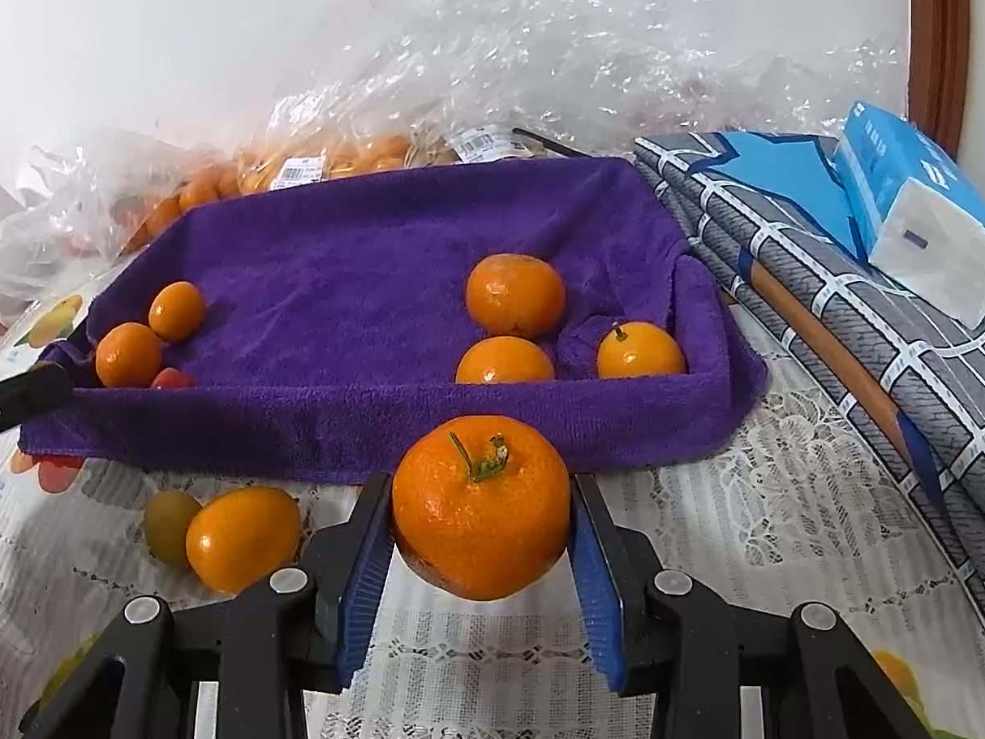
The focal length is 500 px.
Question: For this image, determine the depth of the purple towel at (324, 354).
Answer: about 0.227 meters

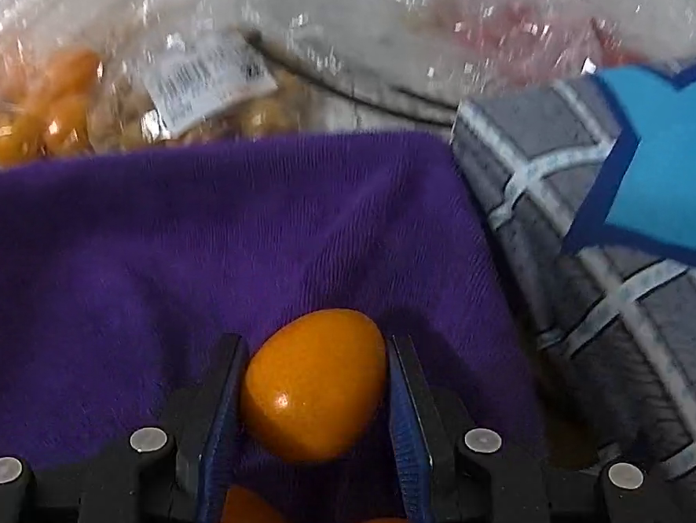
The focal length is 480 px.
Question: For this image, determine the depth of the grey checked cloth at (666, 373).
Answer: about 0.086 meters

